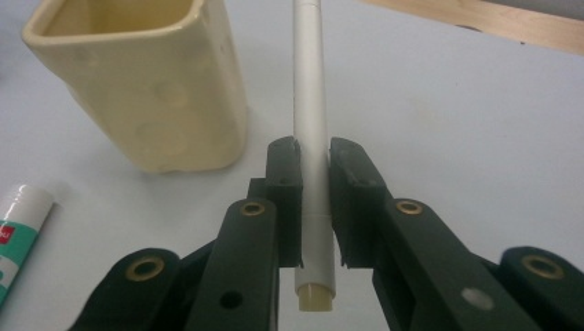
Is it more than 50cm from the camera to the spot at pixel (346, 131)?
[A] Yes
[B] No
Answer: B
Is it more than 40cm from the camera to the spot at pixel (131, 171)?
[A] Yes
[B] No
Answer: B
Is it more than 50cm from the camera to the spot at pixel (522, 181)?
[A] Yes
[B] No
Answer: B
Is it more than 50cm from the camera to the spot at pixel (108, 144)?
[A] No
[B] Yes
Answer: A
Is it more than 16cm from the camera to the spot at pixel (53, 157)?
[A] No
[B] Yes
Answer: B
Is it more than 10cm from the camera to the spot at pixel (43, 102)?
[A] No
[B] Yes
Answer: B
